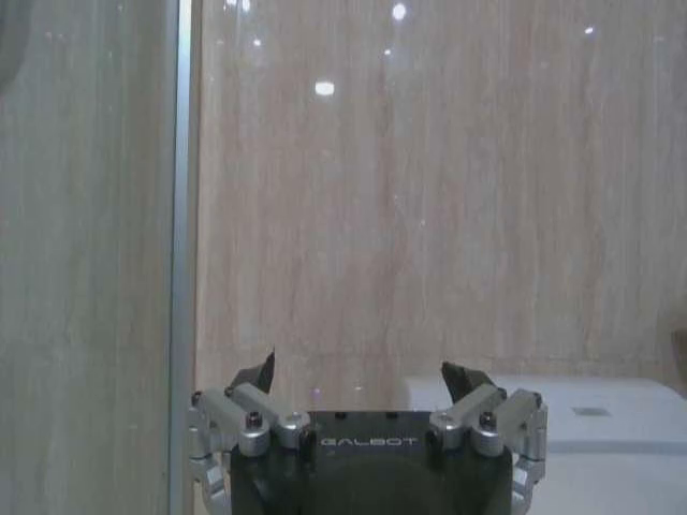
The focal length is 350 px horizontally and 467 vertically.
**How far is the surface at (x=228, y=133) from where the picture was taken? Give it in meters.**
Approximately 0.670 m.

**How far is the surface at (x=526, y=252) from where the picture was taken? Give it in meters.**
Approximately 0.676 m.

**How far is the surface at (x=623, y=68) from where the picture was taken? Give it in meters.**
Approximately 0.689 m.

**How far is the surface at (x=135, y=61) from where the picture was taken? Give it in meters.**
Approximately 0.640 m.

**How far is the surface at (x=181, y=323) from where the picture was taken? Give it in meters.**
Approximately 0.599 m.

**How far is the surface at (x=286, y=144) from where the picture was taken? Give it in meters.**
Approximately 0.675 m.

